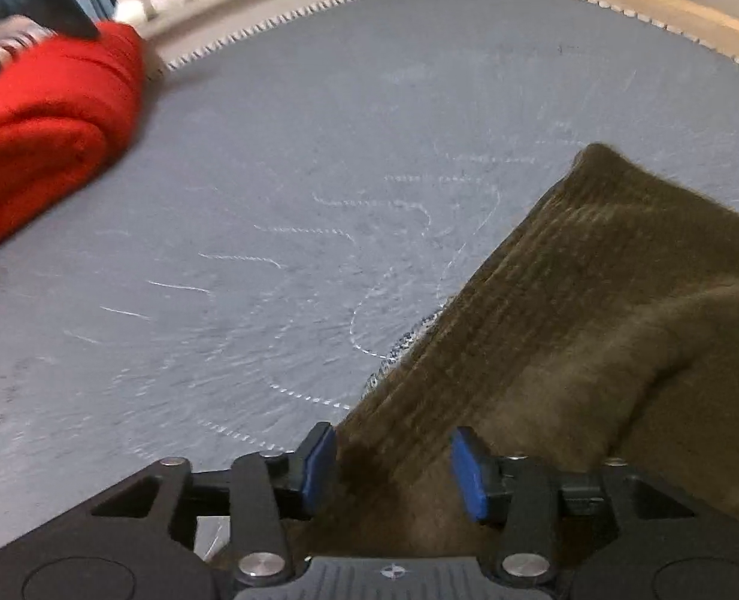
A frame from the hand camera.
[INFO] pixel (281, 58) camera range: 71.0cm
[INFO] camera depth of pixel (408, 305): 25.2cm
[INFO] 3D distance between pixel (83, 352) and pixel (408, 305): 26.9cm
[INFO] camera range to pixel (83, 352): 31.5cm
[INFO] more remote of pixel (601, 263) and pixel (276, 330): pixel (276, 330)
[INFO] pixel (489, 518) z-depth: 8.3cm
